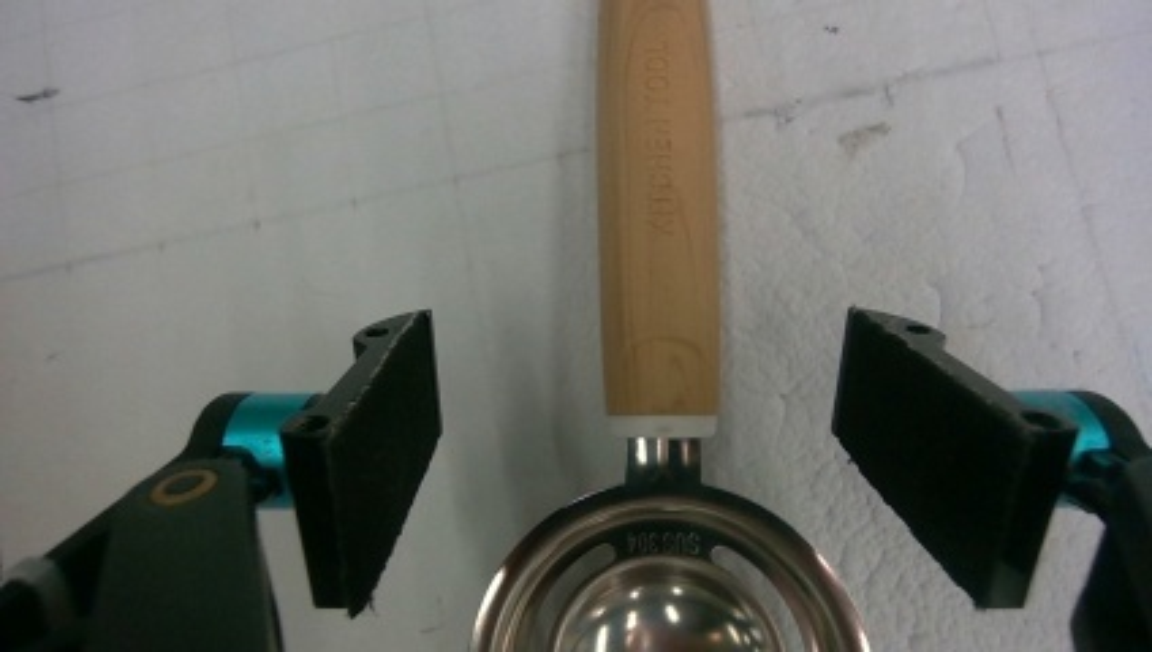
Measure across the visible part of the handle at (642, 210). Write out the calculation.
Real span ≈ 2.2 cm
Edge pixels: (599, 210), (715, 210)
Span in the image = 715 - 599 = 116 px
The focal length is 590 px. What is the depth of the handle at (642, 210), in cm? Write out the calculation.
Distance from the camera = focal length * real span / span in the image = 590 * 2.2 / 116 = 11.2 cm
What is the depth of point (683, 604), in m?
0.084
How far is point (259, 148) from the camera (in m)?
0.136
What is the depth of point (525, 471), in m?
0.124
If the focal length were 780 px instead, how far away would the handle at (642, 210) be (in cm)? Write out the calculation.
Distance from the camera = focal length * real span / span in the image = 780 * 2.2 / 116 = 14.8 cm
